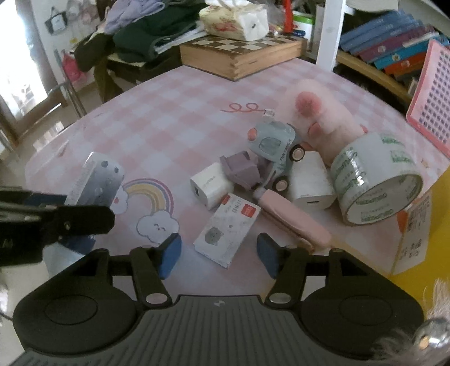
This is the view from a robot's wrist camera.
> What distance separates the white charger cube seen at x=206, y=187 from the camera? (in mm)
Its depth is about 171mm.
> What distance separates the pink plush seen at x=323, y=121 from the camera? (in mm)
Its depth is about 166mm.
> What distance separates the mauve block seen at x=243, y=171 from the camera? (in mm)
Its depth is about 170mm.
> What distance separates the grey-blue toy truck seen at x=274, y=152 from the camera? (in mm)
Its depth is about 158mm.
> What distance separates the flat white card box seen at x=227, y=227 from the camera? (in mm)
Its depth is about 162mm.
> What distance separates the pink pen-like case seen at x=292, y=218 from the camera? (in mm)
Its depth is about 157mm.
